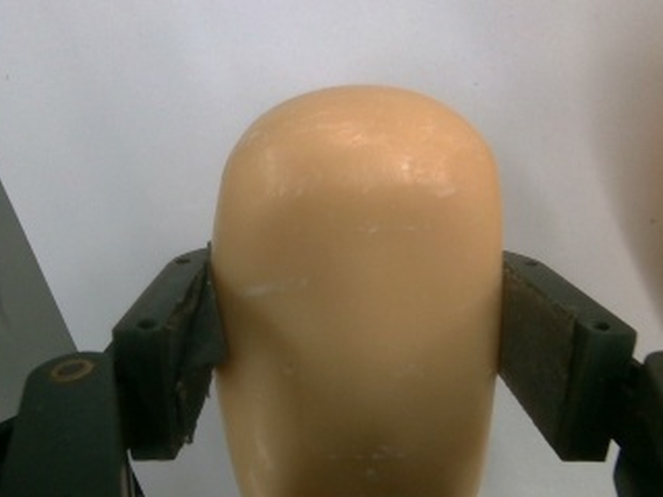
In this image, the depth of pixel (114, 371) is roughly 61mm.
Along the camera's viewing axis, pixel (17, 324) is 180mm out.
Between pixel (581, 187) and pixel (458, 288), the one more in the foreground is pixel (458, 288).
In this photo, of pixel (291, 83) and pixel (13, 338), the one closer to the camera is pixel (291, 83).
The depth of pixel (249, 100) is 129mm.
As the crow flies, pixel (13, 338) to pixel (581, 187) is 216mm.
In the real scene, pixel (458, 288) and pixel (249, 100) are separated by 85mm, point to point.
